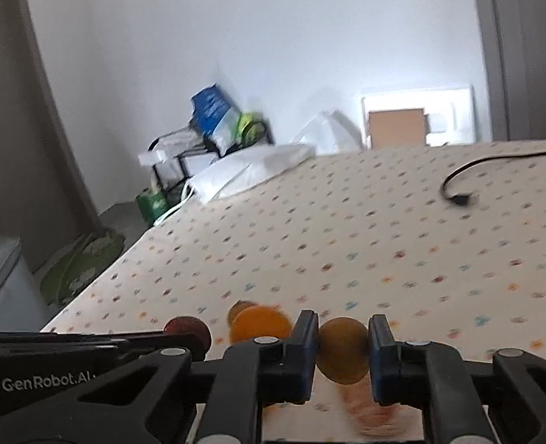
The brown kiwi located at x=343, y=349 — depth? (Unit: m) 0.123 metres
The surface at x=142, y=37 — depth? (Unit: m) 2.116 metres
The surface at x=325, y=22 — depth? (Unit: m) 1.664 metres
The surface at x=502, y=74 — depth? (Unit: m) 1.405 metres
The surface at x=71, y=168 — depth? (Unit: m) 2.560 metres
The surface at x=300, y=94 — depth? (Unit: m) 1.879 metres
